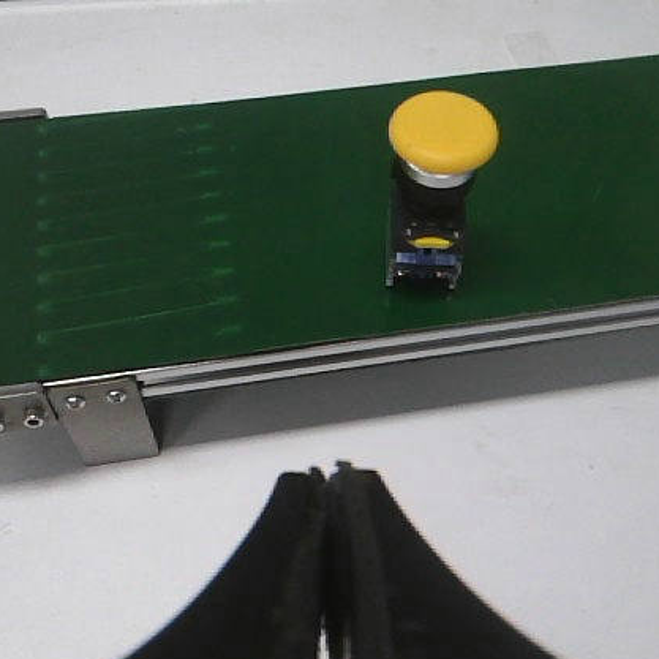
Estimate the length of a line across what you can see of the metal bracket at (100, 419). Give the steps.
Physical size ≈ 3.4 cm
Opposite edges: (62, 426), (145, 413)
Size in the image = √((145 − 62)² + (426 − 413)²) = 84 px
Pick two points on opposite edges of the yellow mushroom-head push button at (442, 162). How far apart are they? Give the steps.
Physical size ≈ 7.4 cm
Opposite edges: (441, 281), (444, 90)
Size in the image = √((444 − 441)² + (281 − 90)²) = 191 px
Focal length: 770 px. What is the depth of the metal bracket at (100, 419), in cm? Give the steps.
Distance = focal length × physical size / size in the image = 770 × 3.4 / 84 = 31.2 cm
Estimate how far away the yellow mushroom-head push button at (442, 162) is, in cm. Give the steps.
Distance = focal length × physical size / size in the image = 770 × 7.4 / 191 = 29.8 cm
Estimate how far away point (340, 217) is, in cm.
34.7
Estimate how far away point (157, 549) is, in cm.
33.6
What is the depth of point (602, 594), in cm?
33.1
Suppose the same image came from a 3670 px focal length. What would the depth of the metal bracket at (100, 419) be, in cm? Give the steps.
Distance = focal length × physical size / size in the image = 3670 × 3.4 / 84 = 148.5 cm
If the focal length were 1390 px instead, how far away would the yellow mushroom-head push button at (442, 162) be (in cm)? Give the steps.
Distance = focal length × physical size / size in the image = 1390 × 7.4 / 191 = 53.9 cm
